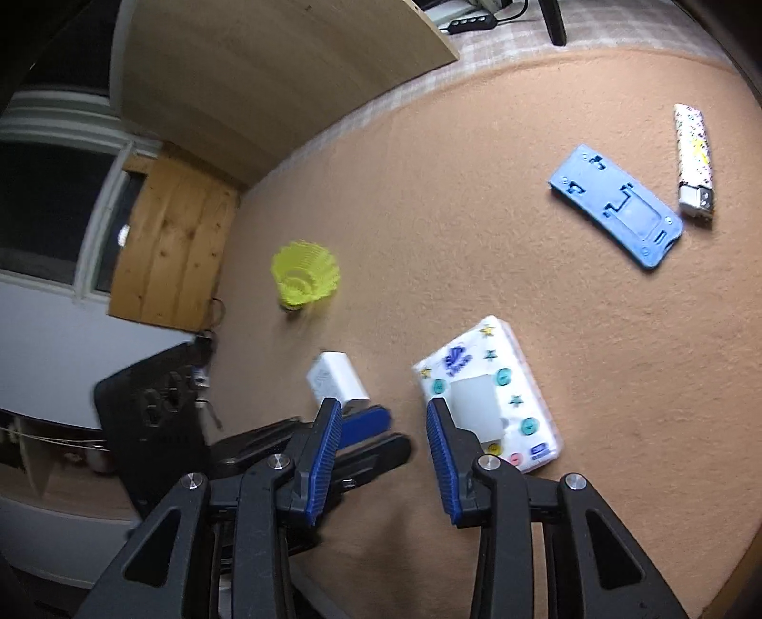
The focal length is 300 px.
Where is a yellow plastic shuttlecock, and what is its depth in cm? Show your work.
Pixel: (305, 274)
Opposite edges: (294, 241), (315, 302)
Span in the image = √((315 − 294)² + (302 − 241)²) = 65 px
Real span ≈ 6.2 cm
Distance from the camera = focal length × real span / span in the image = 300 × 6.2 / 65 = 28.6 cm
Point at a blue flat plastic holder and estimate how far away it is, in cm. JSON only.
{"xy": [618, 210], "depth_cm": 10.5}
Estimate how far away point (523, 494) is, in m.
0.061
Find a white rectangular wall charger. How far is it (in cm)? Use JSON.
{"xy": [335, 380], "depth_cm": 21.4}
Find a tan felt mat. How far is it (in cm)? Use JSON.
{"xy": [476, 143], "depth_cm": 17.9}
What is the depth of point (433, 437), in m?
0.102
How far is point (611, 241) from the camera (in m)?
0.112
